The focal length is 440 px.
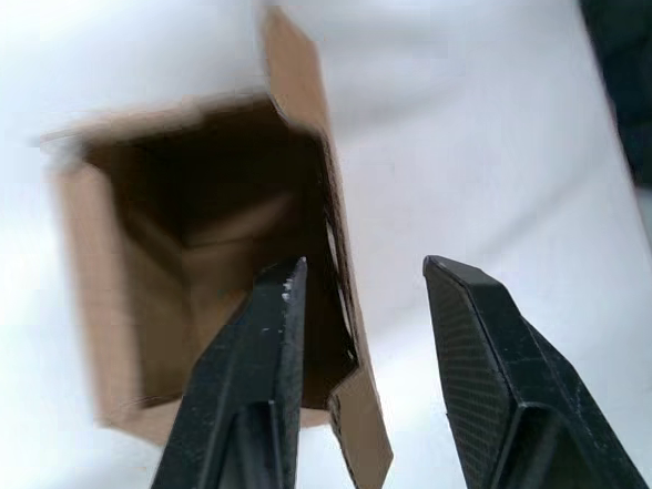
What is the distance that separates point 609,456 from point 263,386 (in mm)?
44

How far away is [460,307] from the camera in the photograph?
7.5 cm

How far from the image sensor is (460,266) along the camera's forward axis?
91mm

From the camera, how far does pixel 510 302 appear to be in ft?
0.240

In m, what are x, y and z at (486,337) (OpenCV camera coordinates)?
(0.024, 0.014, 0.066)

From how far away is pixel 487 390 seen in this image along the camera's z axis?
0.214 ft

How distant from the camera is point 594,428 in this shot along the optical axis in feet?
0.184

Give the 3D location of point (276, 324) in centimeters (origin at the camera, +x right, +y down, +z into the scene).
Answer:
(-0.8, 1.2, 6.8)

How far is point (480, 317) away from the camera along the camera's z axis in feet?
0.226

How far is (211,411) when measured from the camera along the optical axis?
0.058 meters

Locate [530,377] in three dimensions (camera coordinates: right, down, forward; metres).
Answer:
(0.028, 0.018, 0.060)

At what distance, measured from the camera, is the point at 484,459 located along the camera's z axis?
2.63 inches

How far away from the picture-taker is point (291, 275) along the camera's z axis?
82mm
